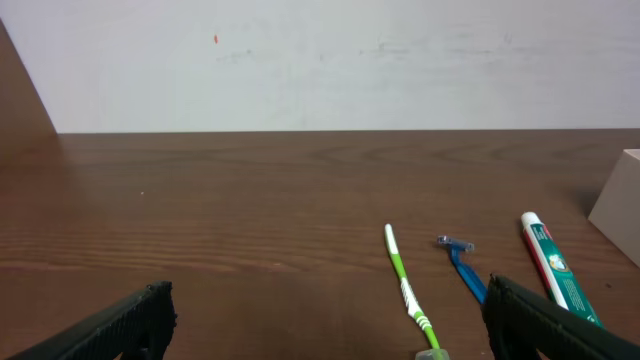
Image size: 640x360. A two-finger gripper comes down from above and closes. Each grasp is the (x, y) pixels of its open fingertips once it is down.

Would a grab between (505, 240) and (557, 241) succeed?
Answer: Yes

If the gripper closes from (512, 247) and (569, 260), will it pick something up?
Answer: Yes

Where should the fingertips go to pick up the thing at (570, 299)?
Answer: [[515, 265], [577, 268]]

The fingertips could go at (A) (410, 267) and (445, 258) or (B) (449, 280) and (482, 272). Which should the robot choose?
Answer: B

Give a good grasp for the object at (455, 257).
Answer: [[433, 267], [486, 262]]

